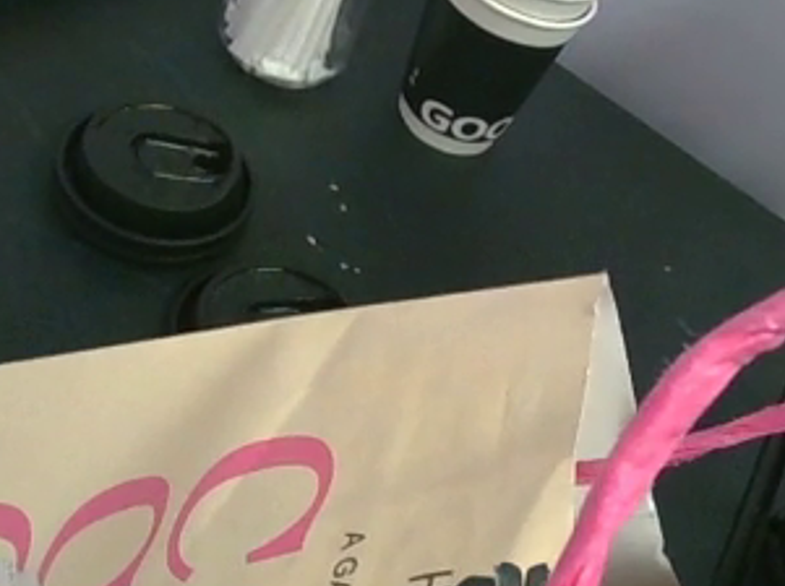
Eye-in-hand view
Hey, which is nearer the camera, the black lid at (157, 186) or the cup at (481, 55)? The black lid.
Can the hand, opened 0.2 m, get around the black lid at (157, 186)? Yes.
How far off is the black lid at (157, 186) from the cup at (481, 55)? 0.179 m.
